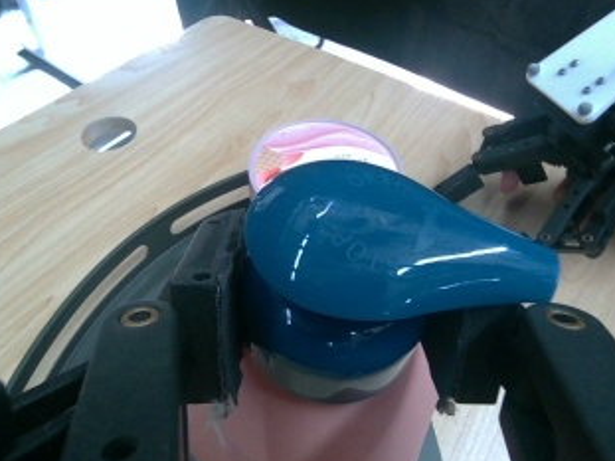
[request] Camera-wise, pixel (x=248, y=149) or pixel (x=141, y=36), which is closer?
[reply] pixel (x=248, y=149)
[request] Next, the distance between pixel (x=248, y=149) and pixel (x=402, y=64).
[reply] about 109.8 cm
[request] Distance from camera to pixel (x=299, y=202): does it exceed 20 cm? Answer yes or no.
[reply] no
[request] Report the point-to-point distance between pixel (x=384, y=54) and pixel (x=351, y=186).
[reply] about 138.8 cm
